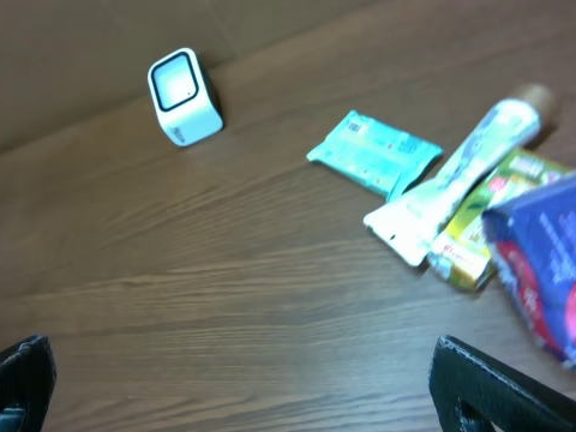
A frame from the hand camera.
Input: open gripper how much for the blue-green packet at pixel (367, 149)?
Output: 78 millimetres
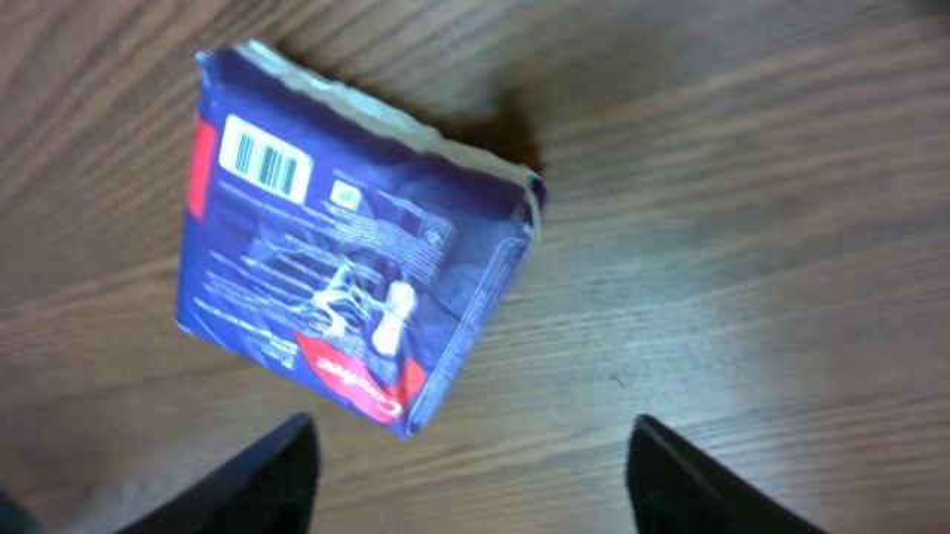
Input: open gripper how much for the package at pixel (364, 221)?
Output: 120 millimetres
